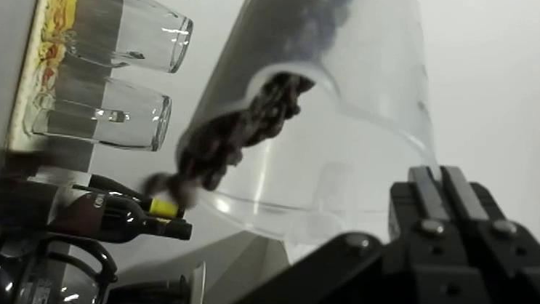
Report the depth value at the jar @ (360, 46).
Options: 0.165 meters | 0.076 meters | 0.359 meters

0.165 meters

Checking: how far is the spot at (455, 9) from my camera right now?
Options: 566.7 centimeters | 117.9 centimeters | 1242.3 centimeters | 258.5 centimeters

117.9 centimeters

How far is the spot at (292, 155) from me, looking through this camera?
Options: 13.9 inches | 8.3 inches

8.3 inches

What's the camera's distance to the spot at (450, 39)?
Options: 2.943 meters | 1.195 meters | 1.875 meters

1.195 meters

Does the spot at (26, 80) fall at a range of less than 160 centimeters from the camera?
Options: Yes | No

Yes

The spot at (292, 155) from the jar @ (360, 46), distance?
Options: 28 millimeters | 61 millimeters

61 millimeters

